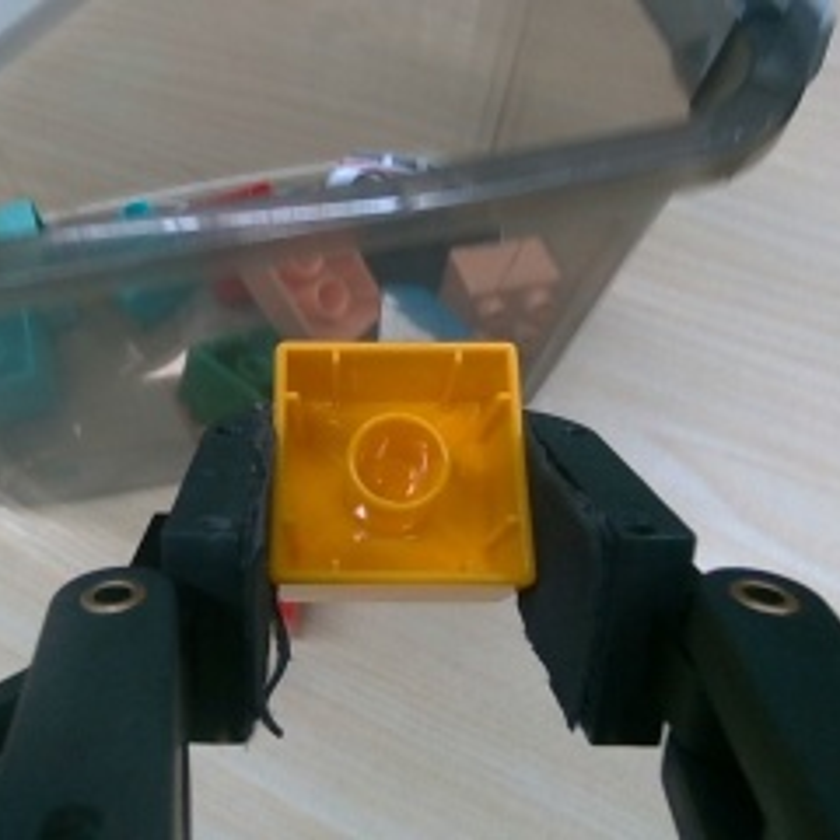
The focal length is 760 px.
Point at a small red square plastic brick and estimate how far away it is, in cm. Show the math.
Location: (316, 292)
Opposite edges: (259, 304), (377, 291)
Span in the image = √((377 − 259)² + (304 − 291)²) = 119 px
Physical span ≈ 2.6 cm
Distance = focal length × physical span ÷ span in the image = 760 × 2.6 ÷ 119 = 16.6 cm
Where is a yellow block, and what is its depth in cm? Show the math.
Location: (397, 421)
Opposite edges: (402, 344), (402, 596)
Span in the image = 596 − 344 = 252 px
Physical span ≈ 3.2 cm
Distance = focal length × physical span ÷ span in the image = 760 × 3.2 ÷ 252 = 9.7 cm
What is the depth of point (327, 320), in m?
0.168
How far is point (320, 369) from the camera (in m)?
0.100
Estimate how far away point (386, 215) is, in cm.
12.9
